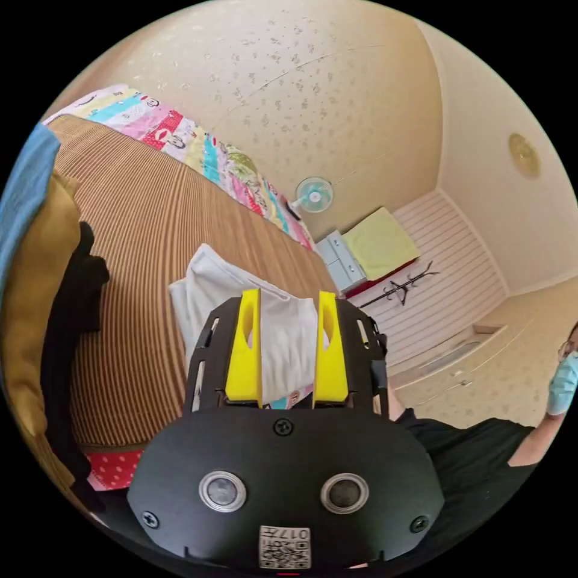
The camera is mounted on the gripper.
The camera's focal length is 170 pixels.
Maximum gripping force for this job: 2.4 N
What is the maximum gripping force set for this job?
2.4 N
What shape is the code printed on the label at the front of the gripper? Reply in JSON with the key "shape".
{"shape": "square"}
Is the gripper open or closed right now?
It is open
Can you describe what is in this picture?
A fisheye view of a bedroom shows a black gripper with yellow fingers over a bed with a brown striped mat, a pale garment in front of it, more clothes on the left, and a person in a face mask on the right.
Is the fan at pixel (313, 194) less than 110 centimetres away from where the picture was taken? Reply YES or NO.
NO
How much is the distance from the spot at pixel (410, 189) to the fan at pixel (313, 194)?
216.1 centimetres
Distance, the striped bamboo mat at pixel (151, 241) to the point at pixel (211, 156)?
82.2 centimetres
